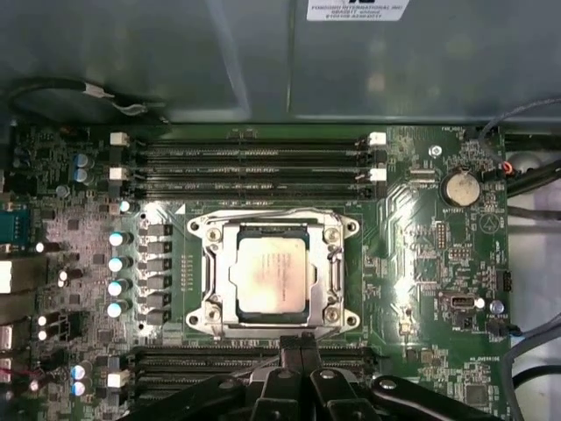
Could you estimate how far the cpu cover near [272, 231] is from the camera?
1) 21 centimetres 2) 12 centimetres
1
Could you estimate how far point [536, 176] is from the camera?
1) 5 centimetres 2) 11 centimetres 3) 44 centimetres 4) 22 centimetres
4
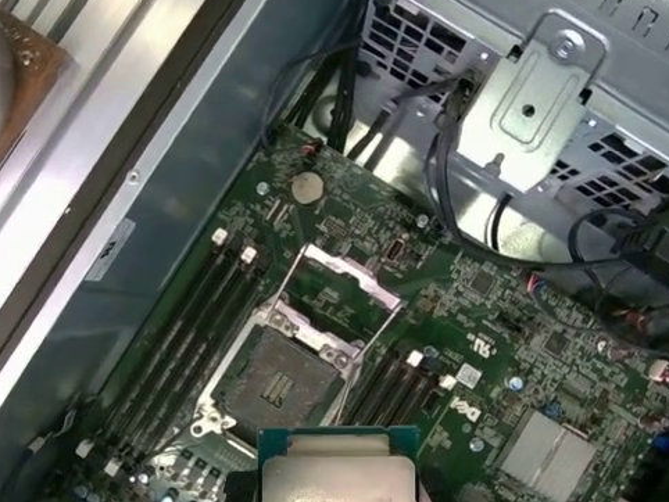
Could you estimate how far the cpu cover near [340, 284] is from the camera?
1) 21 centimetres 2) 34 centimetres 3) 55 centimetres 4) 88 centimetres
2
Could you estimate how far point [361, 311] is from the camera?
1) 34 centimetres 2) 24 centimetres
1
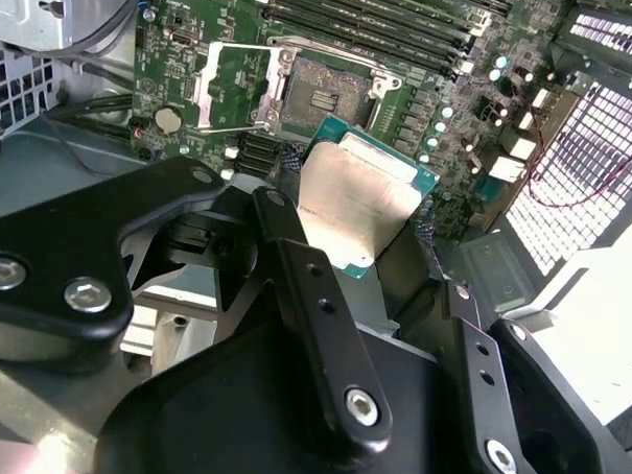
Could you estimate how far point [370, 339] is from the camera?
1) 5 centimetres 2) 9 centimetres
2
Could you estimate how far the cpu near [365, 189] is from the camera?
1) 25 centimetres 2) 5 centimetres 3) 8 centimetres 4) 14 centimetres
4
